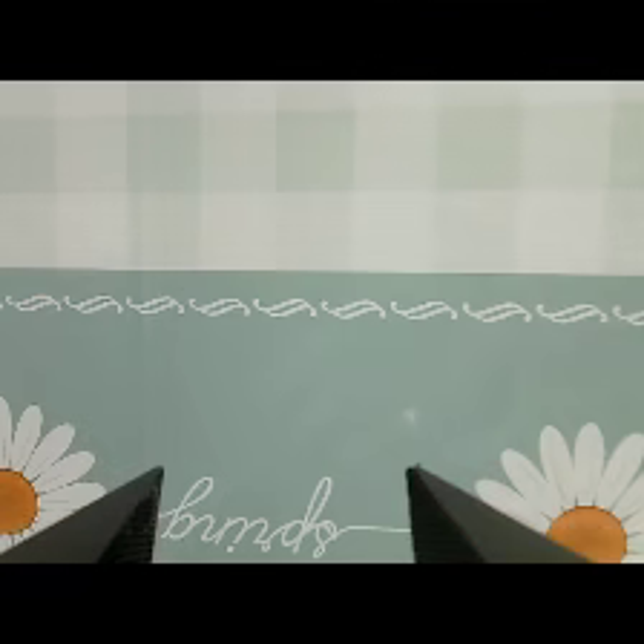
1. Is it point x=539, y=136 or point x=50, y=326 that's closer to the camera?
It's point x=539, y=136.
